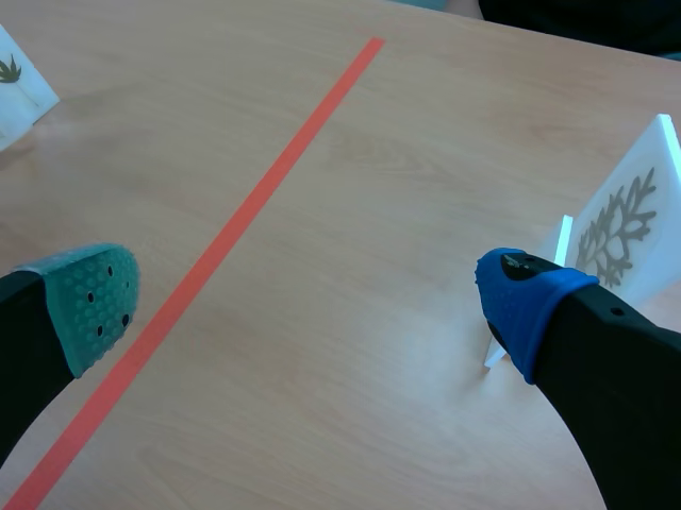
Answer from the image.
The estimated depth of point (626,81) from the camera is 48.7 centimetres.
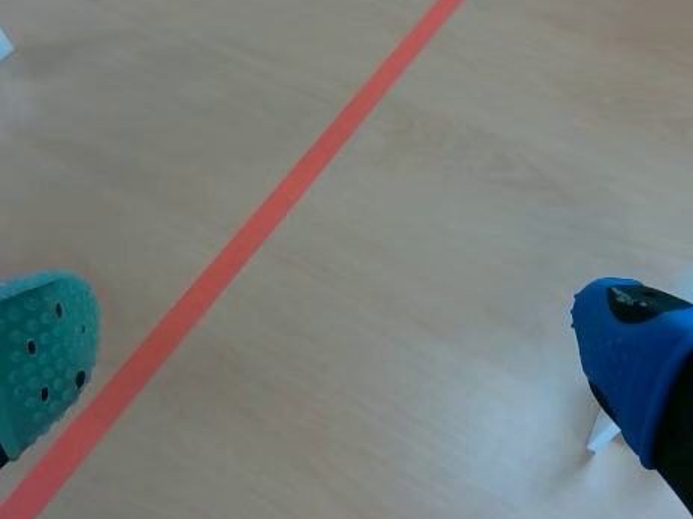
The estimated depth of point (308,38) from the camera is 51.8 centimetres.
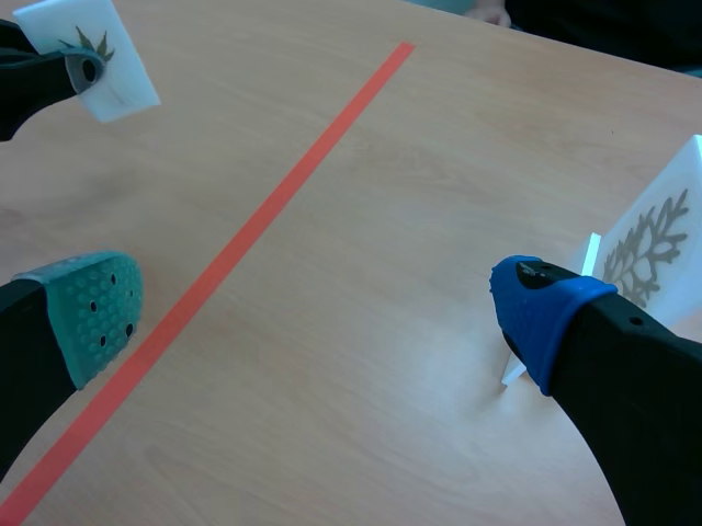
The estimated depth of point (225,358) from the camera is 33.0 centimetres.
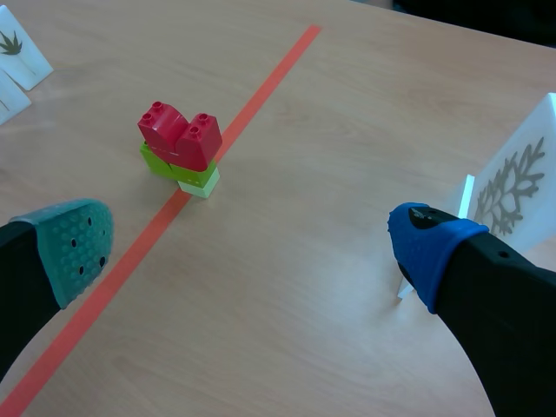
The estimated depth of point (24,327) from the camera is 7.8 centimetres.
